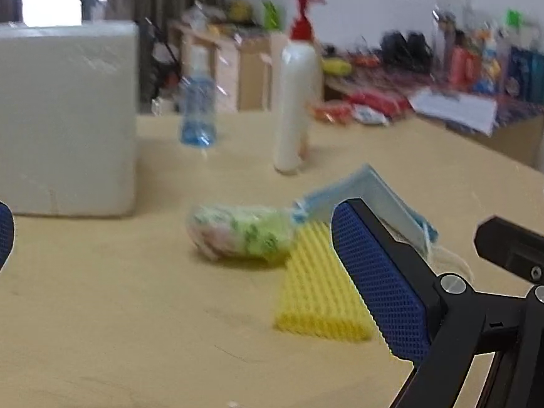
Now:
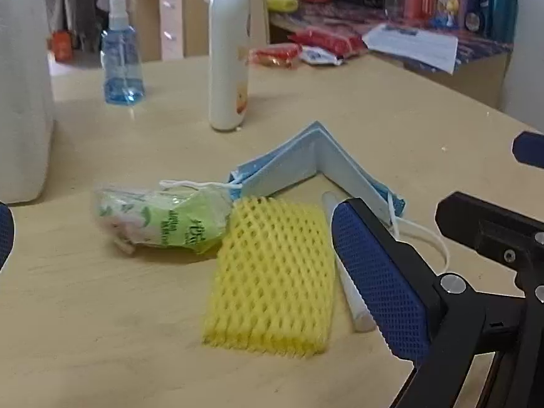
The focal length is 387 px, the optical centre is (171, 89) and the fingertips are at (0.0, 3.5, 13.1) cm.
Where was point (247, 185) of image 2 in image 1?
[310, 212]
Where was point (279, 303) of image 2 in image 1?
[336, 299]
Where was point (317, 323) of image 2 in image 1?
[365, 315]
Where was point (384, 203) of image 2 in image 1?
[421, 231]
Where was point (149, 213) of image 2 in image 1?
[236, 224]
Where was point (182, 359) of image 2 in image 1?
[257, 340]
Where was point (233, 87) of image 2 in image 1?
[298, 134]
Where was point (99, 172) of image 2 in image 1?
[180, 198]
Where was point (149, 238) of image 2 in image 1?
[233, 246]
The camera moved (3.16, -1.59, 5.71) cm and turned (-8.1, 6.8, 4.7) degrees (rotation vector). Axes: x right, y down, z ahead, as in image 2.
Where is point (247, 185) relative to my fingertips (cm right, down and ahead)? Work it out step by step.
Match in image 1: (310, 212)
Lens distortion: too large to triangulate
Depth by eye ≈ 25.3 cm
Right of the camera ≈ 5.1 cm
Down from the camera ≈ 6.5 cm
From the fingertips = (right, down, depth) - fingertips = (5.1, 6.5, 25.3) - (0.0, 3.5, 13.1) = (5.1, 3.0, 12.2) cm
Would the fingertips close on that exact spot? no
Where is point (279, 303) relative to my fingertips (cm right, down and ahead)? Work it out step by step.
Match in image 1: (336, 299)
Lens distortion: too large to triangulate
Depth by eye ≈ 16.5 cm
Right of the camera ≈ 5.3 cm
Down from the camera ≈ 10.6 cm
From the fingertips = (right, down, depth) - fingertips = (5.3, 10.6, 16.5) - (0.0, 3.5, 13.1) = (5.3, 7.1, 3.4) cm
Would the fingertips close on that exact spot? no
